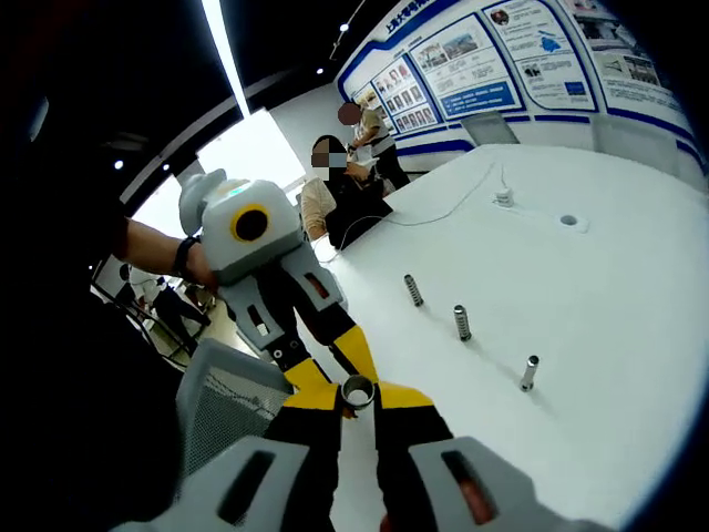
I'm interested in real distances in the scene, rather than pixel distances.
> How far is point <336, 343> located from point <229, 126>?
roughly 490.6 centimetres
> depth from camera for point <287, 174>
roughly 402.0 centimetres
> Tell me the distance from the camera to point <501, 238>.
roughly 38.7 centimetres
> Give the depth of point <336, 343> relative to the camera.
roughly 14.1 centimetres
